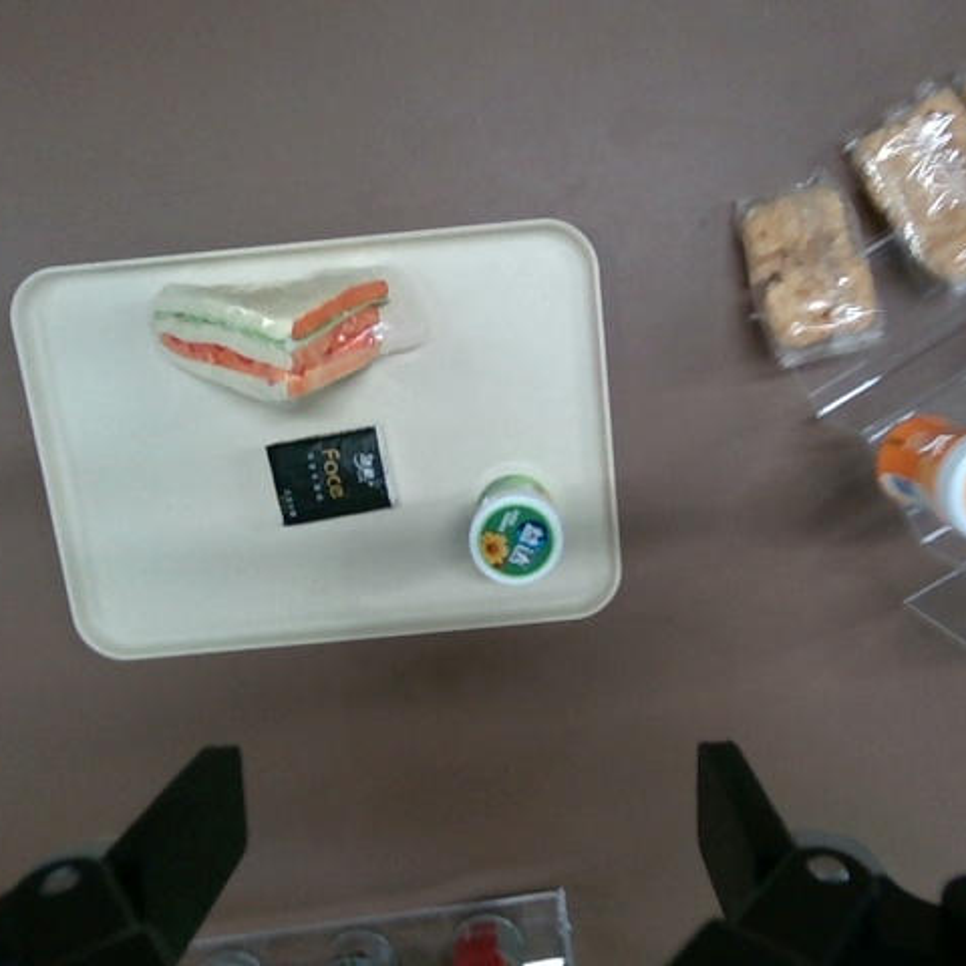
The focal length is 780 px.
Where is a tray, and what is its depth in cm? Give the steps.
Position in the image: (184, 562)
Endpoints: (42, 468), (609, 414)
Size in the image = √((609 - 42)² + (468 - 414)²) = 570 px
Physical size ≈ 38.4 cm
Distance from the camera = focal length · physical size / size in the image = 780 · 38.4 / 570 = 52.5 cm
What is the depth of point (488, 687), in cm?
55.5
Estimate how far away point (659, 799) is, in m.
0.572
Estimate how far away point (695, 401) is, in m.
0.522
